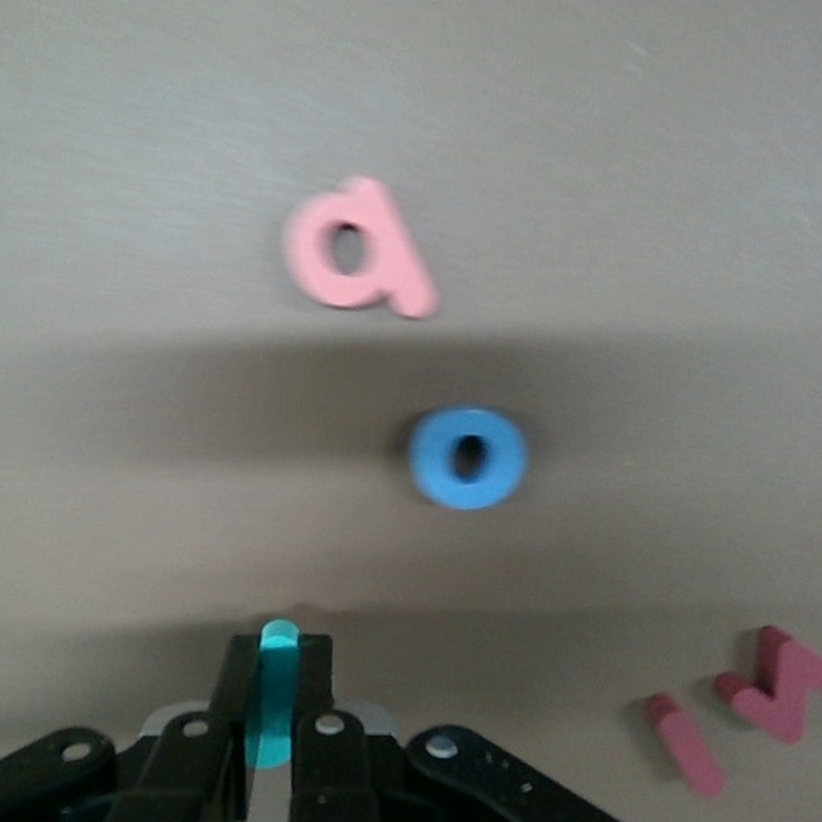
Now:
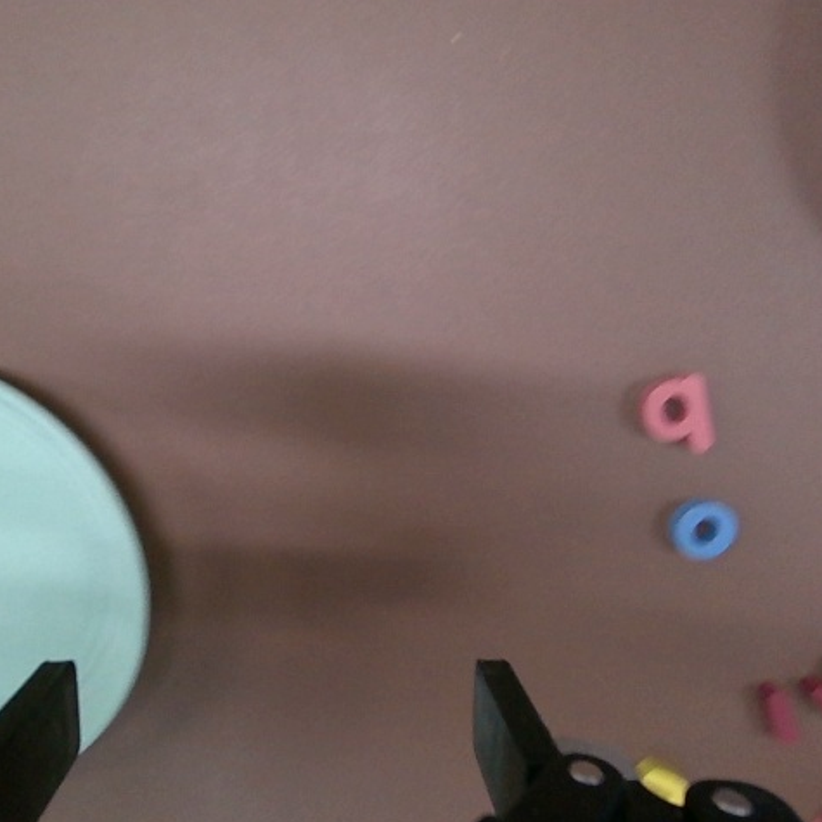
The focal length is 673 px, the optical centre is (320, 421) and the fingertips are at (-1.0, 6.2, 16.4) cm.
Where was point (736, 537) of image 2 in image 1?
[531, 462]
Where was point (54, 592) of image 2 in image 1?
out of view
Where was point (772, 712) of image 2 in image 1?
[671, 741]
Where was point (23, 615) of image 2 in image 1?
out of view
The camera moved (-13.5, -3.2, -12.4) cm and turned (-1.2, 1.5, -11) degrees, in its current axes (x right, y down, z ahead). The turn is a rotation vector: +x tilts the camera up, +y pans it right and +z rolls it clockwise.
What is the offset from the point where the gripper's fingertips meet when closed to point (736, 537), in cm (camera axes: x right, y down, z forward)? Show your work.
In image 1: (531, 462)
Lens distortion: small
Without the rotation = (531, 462) rotated by (1.2, -1.5, 11) degrees = (501, 485)
Parallax in x = 501 - 736 = -235 px
Pixels from centre = 501 - 320 = 181 px
Depth = (focal length × move right - pixels from centre × move ahead) / parallax = (673 × (-13.5) - 181 × (-12.4)) / (-235) = (-9085.5 - (-2244.4)) / (-235) = -6841.1 / (-235) = 29.1 cm
Right of the camera ≈ 18.2 cm
Down from the camera ≈ 5.1 cm
Offset = (right, down, depth) - fingertips = (18.2, 5.1, 29.1) - (-1.0, 6.2, 16.4) = (19.2, -1.1, 12.7) cm
If I closed now, would that point be between the fingertips? no
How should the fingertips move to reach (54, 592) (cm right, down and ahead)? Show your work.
In image 1: out of view, so can't triangulate
Estimated depth ≈ 28.9 cm
Right of the camera = (x - centre x) × depth / focal length = (54 - 320) × 28.9 / 673 = -11.4 cm
Down from the camera = (y - centre y) × depth / focal length = (592 - 421) × 28.9 / 673 = 7.3 cm
Offset = (right, down, depth) - fingertips = (-11.4, 7.3, 28.9) - (-1.0, 6.2, 16.4) = (-10.4, 1.1, 12.5) cm
If I closed now, would that point be between the fingertips? no
